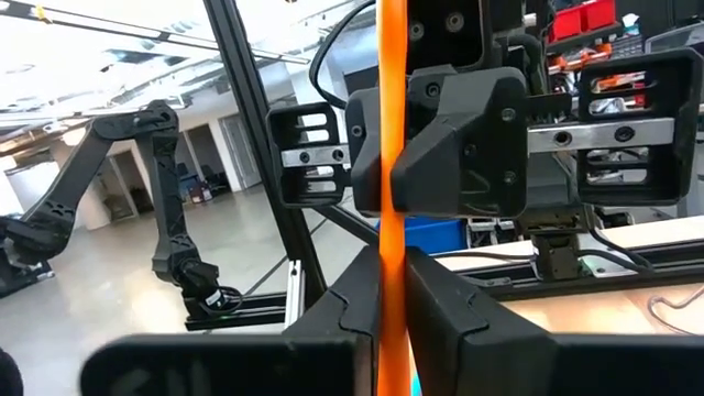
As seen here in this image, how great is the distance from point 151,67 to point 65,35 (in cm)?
111.0

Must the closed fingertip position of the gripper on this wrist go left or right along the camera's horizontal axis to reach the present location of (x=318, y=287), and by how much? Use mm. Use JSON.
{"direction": "left", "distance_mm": 66}

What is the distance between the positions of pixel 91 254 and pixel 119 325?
284.3cm

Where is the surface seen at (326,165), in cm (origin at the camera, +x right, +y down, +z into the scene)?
(-1.5, -1.9, 19.2)

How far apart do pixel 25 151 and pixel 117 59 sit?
5.795 feet

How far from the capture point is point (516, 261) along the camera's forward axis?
54.5 cm

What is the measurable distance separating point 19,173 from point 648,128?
21.077 feet

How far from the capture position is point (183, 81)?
4986mm

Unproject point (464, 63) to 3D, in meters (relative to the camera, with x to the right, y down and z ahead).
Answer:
(0.054, -0.067, 0.172)

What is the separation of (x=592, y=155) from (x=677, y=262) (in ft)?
1.37

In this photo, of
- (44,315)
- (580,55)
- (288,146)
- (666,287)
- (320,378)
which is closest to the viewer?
(320,378)

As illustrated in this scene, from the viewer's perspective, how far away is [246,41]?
0.49 meters

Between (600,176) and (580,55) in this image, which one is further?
(580,55)

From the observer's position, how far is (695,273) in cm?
41.5

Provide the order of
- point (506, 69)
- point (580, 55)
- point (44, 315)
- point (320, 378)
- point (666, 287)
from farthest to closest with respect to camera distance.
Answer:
1. point (44, 315)
2. point (580, 55)
3. point (666, 287)
4. point (506, 69)
5. point (320, 378)

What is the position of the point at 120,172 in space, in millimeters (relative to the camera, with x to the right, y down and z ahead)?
(-3379, -401, 5086)

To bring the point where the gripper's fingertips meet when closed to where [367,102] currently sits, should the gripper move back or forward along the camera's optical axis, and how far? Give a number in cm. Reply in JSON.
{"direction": "forward", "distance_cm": 4.4}

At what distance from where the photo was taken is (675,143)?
0.13 metres

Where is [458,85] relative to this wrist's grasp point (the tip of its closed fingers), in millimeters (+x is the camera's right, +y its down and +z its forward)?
(32, -65, 35)

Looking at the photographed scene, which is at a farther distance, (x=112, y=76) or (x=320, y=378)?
(x=112, y=76)

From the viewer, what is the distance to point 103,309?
3.29 m

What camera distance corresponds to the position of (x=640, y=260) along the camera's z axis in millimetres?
440

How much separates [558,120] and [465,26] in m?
0.06

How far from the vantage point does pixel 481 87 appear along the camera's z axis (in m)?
0.14

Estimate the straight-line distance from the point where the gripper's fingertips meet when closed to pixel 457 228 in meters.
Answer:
1.98

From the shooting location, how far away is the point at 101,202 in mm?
5140

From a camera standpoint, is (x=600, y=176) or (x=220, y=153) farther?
(x=220, y=153)
